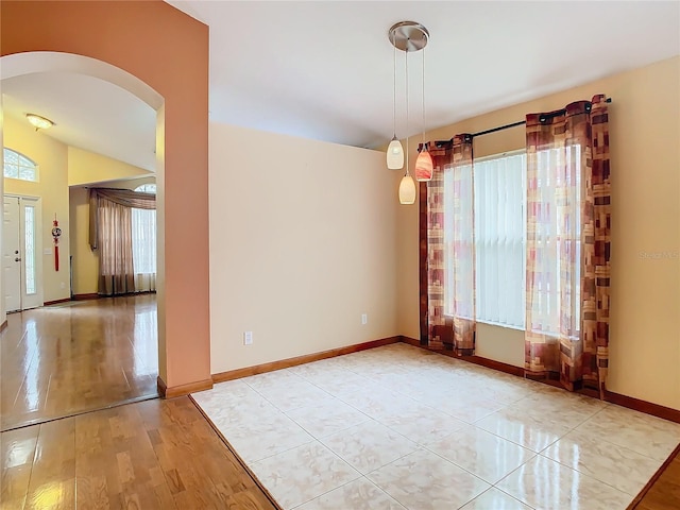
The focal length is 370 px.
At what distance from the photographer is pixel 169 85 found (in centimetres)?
293

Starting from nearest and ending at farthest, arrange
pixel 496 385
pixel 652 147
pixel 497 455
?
pixel 497 455, pixel 652 147, pixel 496 385

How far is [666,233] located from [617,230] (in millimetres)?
288

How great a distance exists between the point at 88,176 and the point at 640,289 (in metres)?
9.12

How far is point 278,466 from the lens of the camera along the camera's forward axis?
2064 millimetres

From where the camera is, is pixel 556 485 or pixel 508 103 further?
pixel 508 103

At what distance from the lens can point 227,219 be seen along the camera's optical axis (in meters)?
3.38

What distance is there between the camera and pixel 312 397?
3.00 meters

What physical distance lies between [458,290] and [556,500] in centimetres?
224

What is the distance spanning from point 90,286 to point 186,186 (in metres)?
6.88

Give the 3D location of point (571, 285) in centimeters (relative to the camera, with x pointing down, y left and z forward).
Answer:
(25, -187, 296)

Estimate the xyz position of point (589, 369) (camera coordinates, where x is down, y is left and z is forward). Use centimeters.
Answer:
(91, -199, 292)

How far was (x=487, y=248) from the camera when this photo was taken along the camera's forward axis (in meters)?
3.73

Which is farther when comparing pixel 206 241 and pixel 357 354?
pixel 357 354

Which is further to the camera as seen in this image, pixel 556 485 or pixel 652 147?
pixel 652 147

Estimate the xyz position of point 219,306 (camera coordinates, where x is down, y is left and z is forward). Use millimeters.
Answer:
(474, 1109, 3363)

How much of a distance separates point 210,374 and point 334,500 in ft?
6.06

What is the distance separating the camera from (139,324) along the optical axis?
18.4 ft

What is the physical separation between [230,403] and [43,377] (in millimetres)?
1926

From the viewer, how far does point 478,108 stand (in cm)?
362

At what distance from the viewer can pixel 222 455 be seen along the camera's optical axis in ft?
7.16

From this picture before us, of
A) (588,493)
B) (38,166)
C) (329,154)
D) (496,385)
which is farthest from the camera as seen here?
(38,166)

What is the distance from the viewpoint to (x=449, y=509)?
5.66 ft
